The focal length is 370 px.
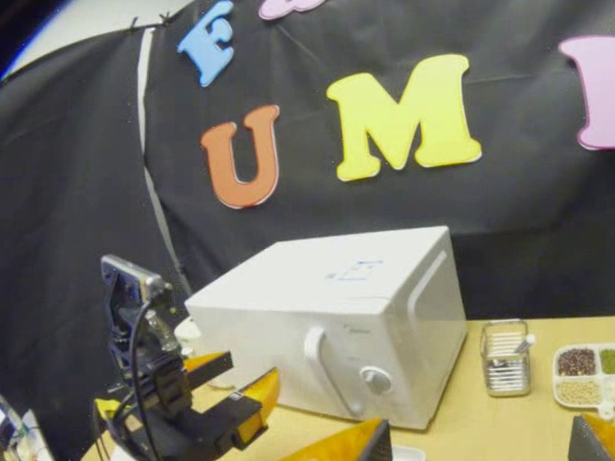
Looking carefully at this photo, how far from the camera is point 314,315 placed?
435 mm

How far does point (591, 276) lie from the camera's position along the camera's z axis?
58.1 cm

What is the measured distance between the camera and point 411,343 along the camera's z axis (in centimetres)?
42.7

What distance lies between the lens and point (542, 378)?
1.412 feet

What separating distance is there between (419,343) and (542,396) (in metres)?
0.222

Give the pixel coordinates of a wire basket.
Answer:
(505, 360)

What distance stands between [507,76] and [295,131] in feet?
1.801

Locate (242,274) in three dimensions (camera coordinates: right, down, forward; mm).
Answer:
(-129, 88, 688)

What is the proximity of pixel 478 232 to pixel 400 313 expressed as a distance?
41.9 cm

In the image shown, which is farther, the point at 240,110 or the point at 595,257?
the point at 240,110

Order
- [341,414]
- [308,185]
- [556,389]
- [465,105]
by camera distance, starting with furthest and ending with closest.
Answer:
[308,185] → [465,105] → [341,414] → [556,389]

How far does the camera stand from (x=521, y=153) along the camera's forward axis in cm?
63.5

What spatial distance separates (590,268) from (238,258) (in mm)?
1013

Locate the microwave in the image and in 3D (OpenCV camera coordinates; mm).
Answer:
(339, 321), at (35, 121, 415)

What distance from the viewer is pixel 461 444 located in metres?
0.375

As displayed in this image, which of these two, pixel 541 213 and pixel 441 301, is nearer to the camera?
pixel 441 301

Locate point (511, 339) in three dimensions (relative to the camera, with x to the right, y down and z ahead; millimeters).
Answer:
(316, 197, 478)

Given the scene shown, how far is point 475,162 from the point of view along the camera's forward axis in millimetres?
704

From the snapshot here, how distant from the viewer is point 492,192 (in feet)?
2.261
